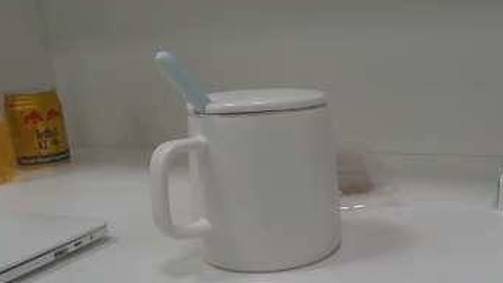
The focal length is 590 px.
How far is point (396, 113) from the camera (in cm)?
61.3
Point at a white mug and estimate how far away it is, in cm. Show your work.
Position in the image: (262, 169)
Endpoints: (150, 186), (336, 176)
Size in the image = √((336 - 150)² + (186 - 176)²) = 186 px
Physical size ≈ 10.7 cm
Distance from the camera = focal length · physical size / size in the image = 590 · 10.7 / 186 = 33.9 cm
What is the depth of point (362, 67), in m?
0.615
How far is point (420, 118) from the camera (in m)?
0.603
